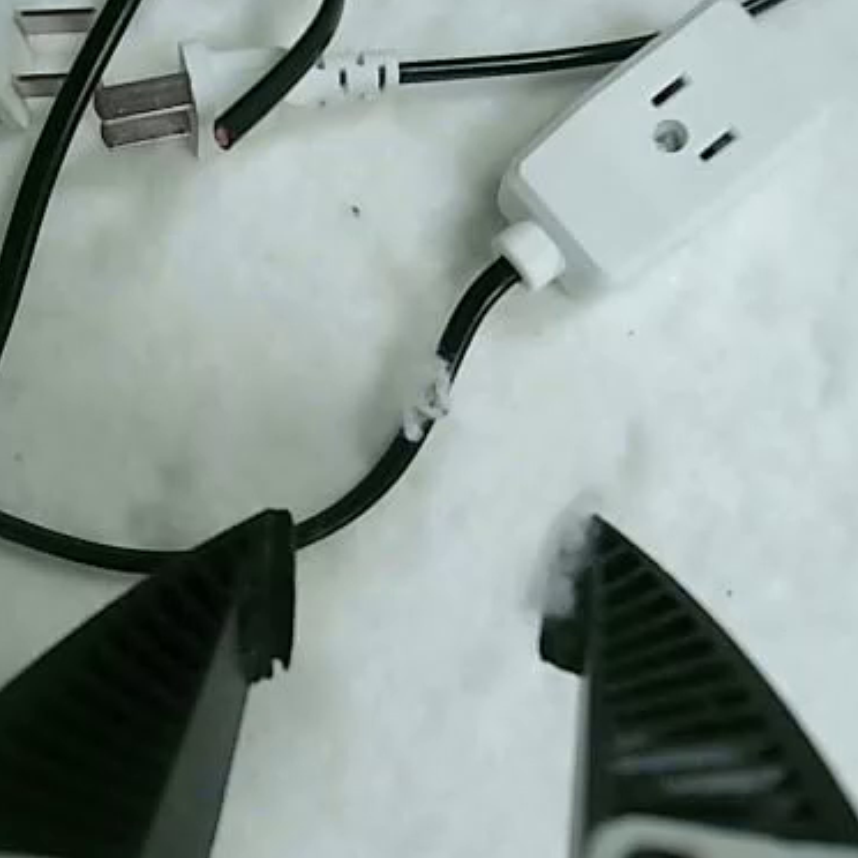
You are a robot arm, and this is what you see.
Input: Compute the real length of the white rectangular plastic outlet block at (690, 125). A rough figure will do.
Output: Approx. 2 in
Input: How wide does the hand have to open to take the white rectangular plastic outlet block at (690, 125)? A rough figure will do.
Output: Approx. 1 in
